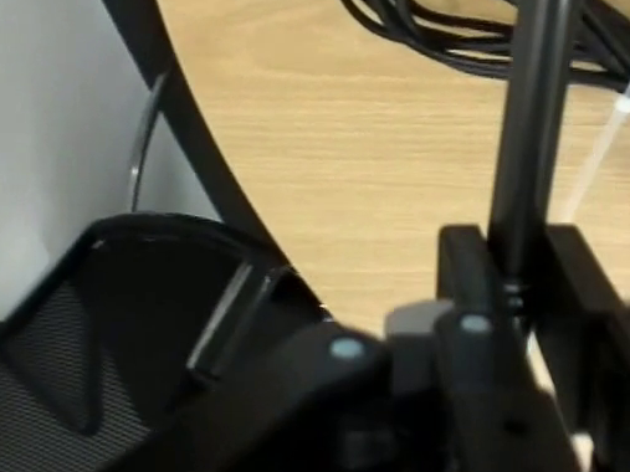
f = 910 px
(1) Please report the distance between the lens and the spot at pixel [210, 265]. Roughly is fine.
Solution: Approximately 1315 mm
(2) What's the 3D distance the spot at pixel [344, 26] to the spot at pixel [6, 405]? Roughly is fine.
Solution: Approximately 861 mm
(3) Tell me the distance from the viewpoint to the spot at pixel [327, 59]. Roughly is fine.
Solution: Approximately 503 mm
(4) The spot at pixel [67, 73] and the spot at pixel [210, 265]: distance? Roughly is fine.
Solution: Approximately 518 mm
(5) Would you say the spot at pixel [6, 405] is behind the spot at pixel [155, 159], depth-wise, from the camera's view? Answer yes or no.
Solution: No
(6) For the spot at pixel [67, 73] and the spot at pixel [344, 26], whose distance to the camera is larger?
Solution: The spot at pixel [67, 73]
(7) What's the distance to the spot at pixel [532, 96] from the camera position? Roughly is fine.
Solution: Approximately 154 mm
